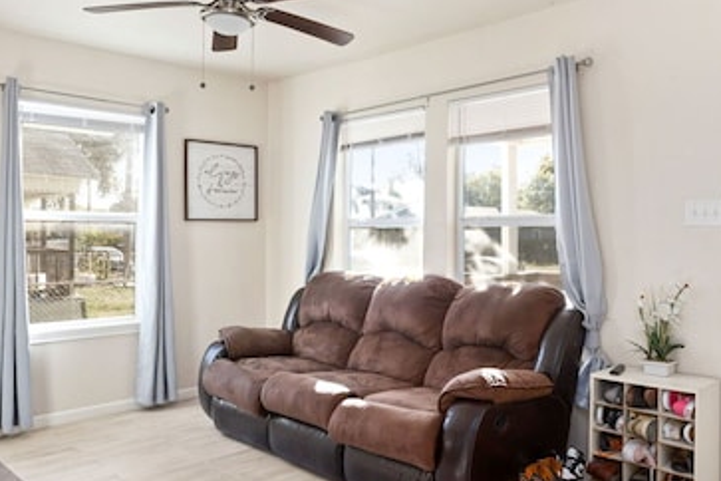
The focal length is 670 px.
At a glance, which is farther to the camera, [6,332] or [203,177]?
[203,177]

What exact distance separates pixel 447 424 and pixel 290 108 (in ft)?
11.4

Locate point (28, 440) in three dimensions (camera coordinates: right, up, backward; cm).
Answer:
(-199, -121, -440)

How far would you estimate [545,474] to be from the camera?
2.80m

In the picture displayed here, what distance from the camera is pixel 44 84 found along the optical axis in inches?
184

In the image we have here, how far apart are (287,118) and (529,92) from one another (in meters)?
2.44

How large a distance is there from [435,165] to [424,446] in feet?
6.76

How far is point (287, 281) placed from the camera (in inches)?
223

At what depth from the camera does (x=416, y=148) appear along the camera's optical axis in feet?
15.2

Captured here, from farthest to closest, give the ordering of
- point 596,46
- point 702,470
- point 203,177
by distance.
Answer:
point 203,177 → point 596,46 → point 702,470

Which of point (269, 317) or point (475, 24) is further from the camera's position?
point (269, 317)

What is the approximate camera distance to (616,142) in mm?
3366

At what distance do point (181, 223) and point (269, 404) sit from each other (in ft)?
6.74

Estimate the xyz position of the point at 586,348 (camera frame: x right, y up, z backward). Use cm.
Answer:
(117, -56, -338)

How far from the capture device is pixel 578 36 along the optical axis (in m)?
3.54

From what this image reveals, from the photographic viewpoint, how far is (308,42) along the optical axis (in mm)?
4563

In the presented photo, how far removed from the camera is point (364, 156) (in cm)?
506

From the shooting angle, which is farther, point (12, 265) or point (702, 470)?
point (12, 265)

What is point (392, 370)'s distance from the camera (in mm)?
3904

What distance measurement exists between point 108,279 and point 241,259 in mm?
1021

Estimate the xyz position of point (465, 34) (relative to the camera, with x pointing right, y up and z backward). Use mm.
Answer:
(672, 1301, -4189)

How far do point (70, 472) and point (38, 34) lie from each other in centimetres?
271

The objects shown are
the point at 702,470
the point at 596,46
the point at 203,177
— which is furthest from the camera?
the point at 203,177
